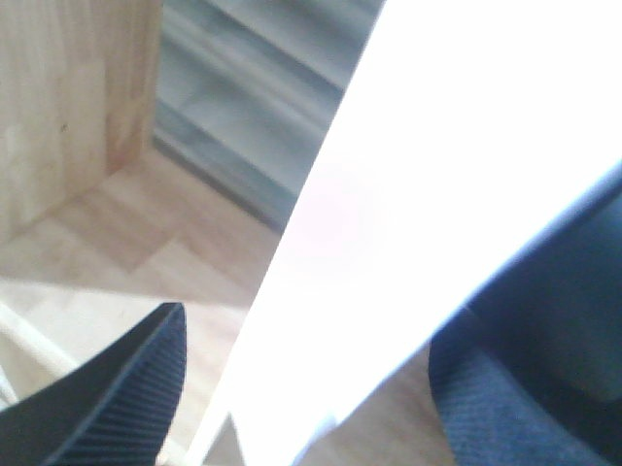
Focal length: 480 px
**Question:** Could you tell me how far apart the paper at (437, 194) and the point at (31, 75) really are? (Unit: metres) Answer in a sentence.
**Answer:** The vector from the paper at (437, 194) to the point at (31, 75) has a length of 0.490 m.

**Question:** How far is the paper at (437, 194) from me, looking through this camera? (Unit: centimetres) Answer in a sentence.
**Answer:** The camera is separated from the paper at (437, 194) by 8.1 cm.

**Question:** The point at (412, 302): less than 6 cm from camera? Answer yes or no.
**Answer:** no

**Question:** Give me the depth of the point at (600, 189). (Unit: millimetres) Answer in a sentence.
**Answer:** In this image, the depth of the point at (600, 189) is roughly 62 mm.

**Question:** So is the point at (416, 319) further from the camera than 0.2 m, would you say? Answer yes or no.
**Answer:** no

